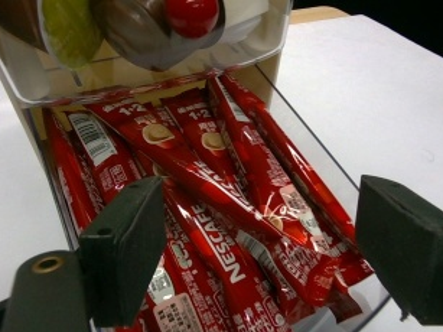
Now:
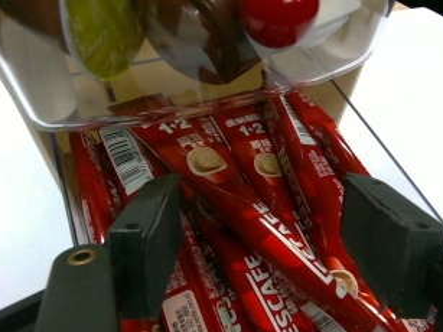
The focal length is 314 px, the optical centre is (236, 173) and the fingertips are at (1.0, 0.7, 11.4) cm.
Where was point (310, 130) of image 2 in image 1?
[246, 111]
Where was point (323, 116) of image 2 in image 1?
[256, 100]
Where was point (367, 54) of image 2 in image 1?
[281, 45]
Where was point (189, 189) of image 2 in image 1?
[146, 156]
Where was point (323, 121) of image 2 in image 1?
[256, 104]
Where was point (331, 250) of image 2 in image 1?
[263, 200]
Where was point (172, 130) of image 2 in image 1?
[130, 112]
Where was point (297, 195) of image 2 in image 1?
[236, 161]
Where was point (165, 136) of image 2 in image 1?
[124, 117]
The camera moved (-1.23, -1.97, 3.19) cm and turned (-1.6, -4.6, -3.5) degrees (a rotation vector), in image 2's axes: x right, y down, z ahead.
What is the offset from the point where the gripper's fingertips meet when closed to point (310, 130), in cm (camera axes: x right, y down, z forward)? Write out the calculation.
In image 1: (246, 111)
Lens distortion: small
With the camera's turn undone = (246, 111) rotated by (1.6, 4.6, 3.5) degrees = (276, 103)
Parallax in x = 276 − 310 = -34 px
Pixels from centre = 276 − 236 = 40 px
Depth = (focal length × move right − pixels from centre × move ahead) / parallax = (314 × (-1.23) − 40 × 3.19) / (-34) = (-386.22 − 127.6) / (-34) = -513.82 / (-34) = 15.1 cm
Right of the camera = (x − centre x) × depth / focal length = (310 − 236) × 15.1 / 314 = 3.6 cm
Down from the camera = (y − centre y) × depth / focal length = (130 − 173) × 15.1 / 314 = -2.1 cm
Offset = (right, down, depth) − fingertips = (3.6, -2.1, 15.1) − (1.0, 0.7, 11.4) = (2.6, -2.8, 3.7) cm
Between the fingers? no
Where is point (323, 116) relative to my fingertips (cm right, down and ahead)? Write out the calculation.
In image 1: (256, 100)
Lens distortion: small
With the camera's turn undone = (256, 100) rotated by (1.6, 4.6, 3.5) degrees = (286, 92)
Parallax in x = 286 − 323 = -37 px
Pixels from centre = 286 − 236 = 50 px
Depth = (focal length × move right − pixels from centre × move ahead) / parallax = (314 × (-1.23) − 50 × 3.19) / (-37) = (-386.22 − 159.5) / (-37) = -545.72 / (-37) = 14.7 cm
Right of the camera = (x − centre x) × depth / focal length = (323 − 236) × 14.7 / 314 = 4.1 cm
Down from the camera = (y − centre y) × depth / focal length = (116 − 173) × 14.7 / 314 = -2.7 cm
Offset = (right, down, depth) − fingertips = (4.1, -2.7, 14.7) − (1.0, 0.7, 11.4) = (3.1, -3.4, 3.3) cm
Between the fingers? no
